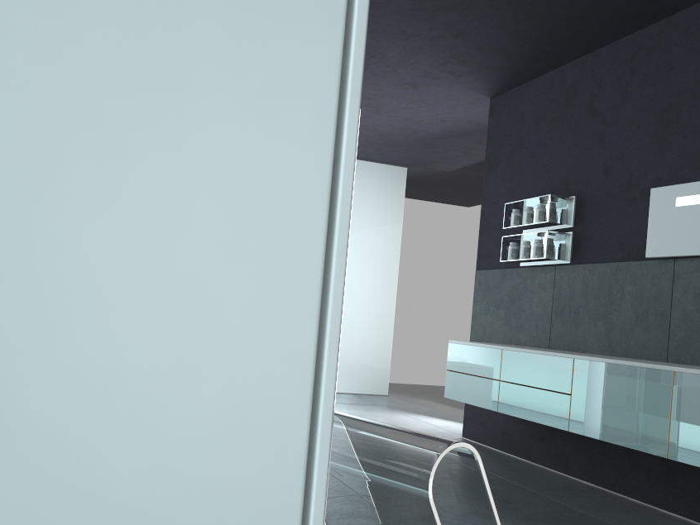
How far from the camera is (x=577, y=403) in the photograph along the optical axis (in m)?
5.28

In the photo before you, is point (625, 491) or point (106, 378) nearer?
point (106, 378)

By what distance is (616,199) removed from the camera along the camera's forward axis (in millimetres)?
6269

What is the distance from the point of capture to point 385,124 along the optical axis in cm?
975

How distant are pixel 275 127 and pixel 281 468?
13.0 inches

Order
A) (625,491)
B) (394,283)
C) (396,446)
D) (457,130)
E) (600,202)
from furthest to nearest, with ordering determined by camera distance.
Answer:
(394,283), (457,130), (600,202), (625,491), (396,446)

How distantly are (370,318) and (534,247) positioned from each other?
531 centimetres

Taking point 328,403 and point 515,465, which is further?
point 515,465

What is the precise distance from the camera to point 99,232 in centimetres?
65

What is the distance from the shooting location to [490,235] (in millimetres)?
8041

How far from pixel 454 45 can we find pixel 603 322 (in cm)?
284

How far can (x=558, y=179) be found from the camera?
277 inches

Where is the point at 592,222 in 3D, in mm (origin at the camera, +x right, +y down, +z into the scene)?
(2109, -343, 6518)

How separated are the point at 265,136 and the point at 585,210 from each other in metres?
6.30

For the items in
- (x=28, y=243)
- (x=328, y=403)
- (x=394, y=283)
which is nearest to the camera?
(x=28, y=243)

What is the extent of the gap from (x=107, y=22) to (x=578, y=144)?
6630mm

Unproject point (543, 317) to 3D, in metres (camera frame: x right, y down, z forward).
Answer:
(1.82, 0.52, 6.96)

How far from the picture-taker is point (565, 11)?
601 centimetres

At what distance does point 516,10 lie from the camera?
605 cm

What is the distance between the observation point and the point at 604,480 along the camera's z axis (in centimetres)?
598

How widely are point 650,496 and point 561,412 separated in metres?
0.96

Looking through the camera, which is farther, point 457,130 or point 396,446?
point 457,130

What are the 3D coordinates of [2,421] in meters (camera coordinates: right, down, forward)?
(-0.30, 0.14, 0.61)
